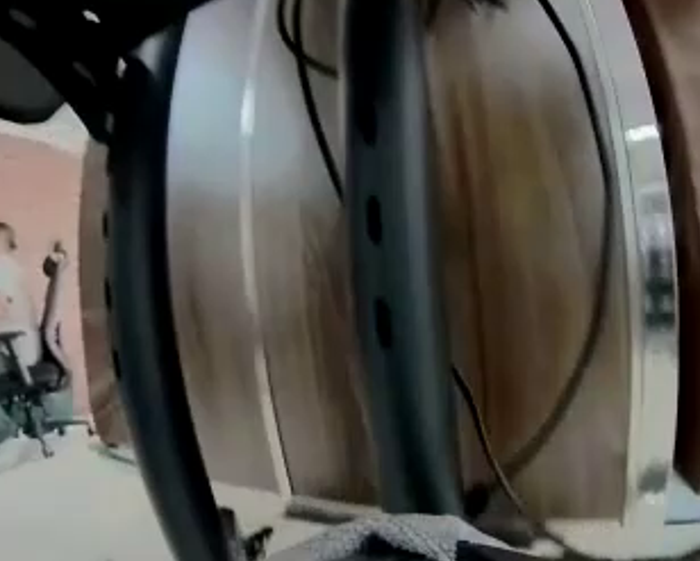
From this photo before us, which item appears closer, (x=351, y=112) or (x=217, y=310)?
(x=351, y=112)

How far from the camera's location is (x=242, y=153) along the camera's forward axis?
0.411 m

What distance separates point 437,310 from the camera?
14.9 centimetres

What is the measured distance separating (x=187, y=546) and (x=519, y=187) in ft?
1.160

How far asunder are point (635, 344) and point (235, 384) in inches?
16.46

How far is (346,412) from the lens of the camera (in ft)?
1.052

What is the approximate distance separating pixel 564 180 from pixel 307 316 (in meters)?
0.258

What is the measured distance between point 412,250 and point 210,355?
363 millimetres

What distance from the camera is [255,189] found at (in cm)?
39.3

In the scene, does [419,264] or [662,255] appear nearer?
[419,264]

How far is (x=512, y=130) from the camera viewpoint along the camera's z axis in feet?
0.812

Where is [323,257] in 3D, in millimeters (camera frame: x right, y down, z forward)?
(-25, -21, 338)

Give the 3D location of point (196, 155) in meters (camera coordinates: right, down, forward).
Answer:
(-0.203, -0.165, 0.461)

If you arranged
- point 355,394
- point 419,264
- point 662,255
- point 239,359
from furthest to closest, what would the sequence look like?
point 239,359, point 355,394, point 662,255, point 419,264

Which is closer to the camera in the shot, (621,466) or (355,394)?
(621,466)

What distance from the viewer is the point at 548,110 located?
23.4 cm

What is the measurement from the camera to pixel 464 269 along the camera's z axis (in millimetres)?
261

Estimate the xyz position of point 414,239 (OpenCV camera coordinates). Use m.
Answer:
(0.029, -0.019, 0.160)

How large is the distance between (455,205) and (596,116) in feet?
0.433

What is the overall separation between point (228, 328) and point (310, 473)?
7.67 inches

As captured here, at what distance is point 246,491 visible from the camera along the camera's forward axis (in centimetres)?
39.9

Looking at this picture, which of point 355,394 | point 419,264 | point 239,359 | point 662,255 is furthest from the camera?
point 239,359

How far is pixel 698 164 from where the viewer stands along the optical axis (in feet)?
0.607
